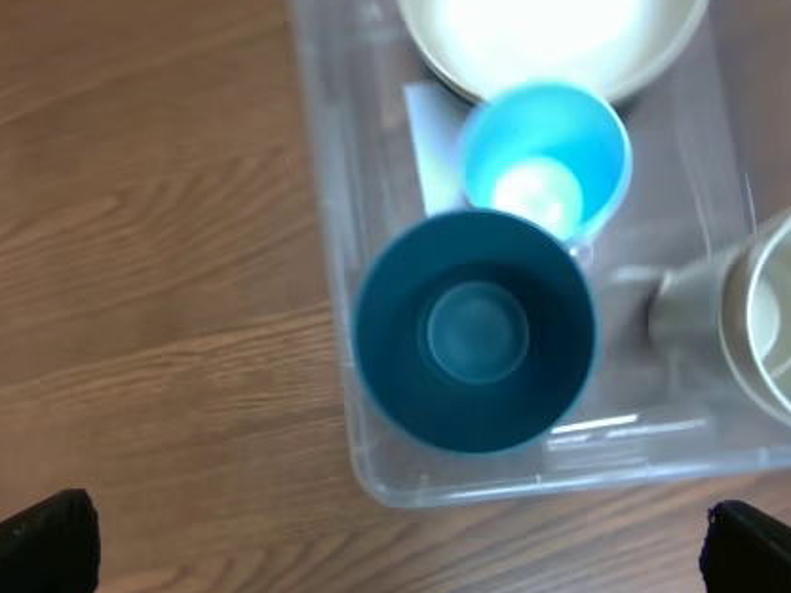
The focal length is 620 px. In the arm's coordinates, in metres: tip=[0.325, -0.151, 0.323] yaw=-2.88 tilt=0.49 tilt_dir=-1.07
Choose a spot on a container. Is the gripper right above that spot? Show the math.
Container: at (774, 118)
Going straight down, the gripper lands at: (456, 387)
Error right in the image ≈ 0.202 m
Error up in the image ≈ 0.167 m
Image right, in the arm's axes = (cos(yaw), sin(yaw)) = (cos(-2.88), sin(-2.88)) = (-0.966, -0.259)
Image up, in the arm's axes = (-sin(yaw), cos(yaw)) = (0.259, -0.966)
Move = error right × image right + error up × image up = 0.202 × (-0.966, -0.259) + 0.167 × (0.259, -0.966) = (-0.152, -0.214) m
Goal = tip + move = (0.325, -0.151) + (-0.152, -0.214) = (0.173, -0.365) m
Length of the move = √((-0.152)² + (-0.214)²) = 0.262 m
Lined up (within 0.02 m)? 0.262 ≥ 0.02, so no
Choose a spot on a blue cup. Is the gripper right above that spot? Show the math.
Blue cup: at (474, 310)
Going straight down, the gripper lands at: (456, 387)
Error right in the image ≈ 0.008 m
Error up in the image ≈ 0.036 m
Image right, in the arm's axes = (cos(yaw), sin(yaw)) = (cos(-2.88), sin(-2.88)) = (-0.966, -0.259)
Image up, in the arm's axes = (-sin(yaw), cos(yaw)) = (0.259, -0.966)
Move = error right × image right + error up × image up = 0.008 × (-0.966, -0.259) + 0.036 × (0.259, -0.966) = (0.002, -0.037) m
Goal = tip + move = (0.325, -0.151) + (0.002, -0.037) = (0.327, -0.188) m
Length of the move = √(0.002² + (-0.037)²) = 0.037 m
Lined up (within 0.02 m)? 0.037 ≥ 0.02, so no
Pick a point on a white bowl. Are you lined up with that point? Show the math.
White bowl: at (584, 23)
Going straight down, the gripper lands at: (456, 387)
Error right in the image ≈ 0.073 m
Error up in the image ≈ 0.220 m
Image right, in the arm's axes = (cos(yaw), sin(yaw)) = (cos(-2.88), sin(-2.88)) = (-0.966, -0.259)
Image up, in the arm's axes = (-sin(yaw), cos(yaw)) = (0.259, -0.966)
Move = error right × image right + error up × image up = 0.073 × (-0.966, -0.259) + 0.220 × (0.259, -0.966) = (-0.014, -0.231) m
Goal = tip + move = (0.325, -0.151) + (-0.014, -0.231) = (0.311, -0.382) m
Length of the move = √((-0.014)² + (-0.231)²) = 0.231 m
Lined up (within 0.02 m)? 0.231 ≥ 0.02, so no
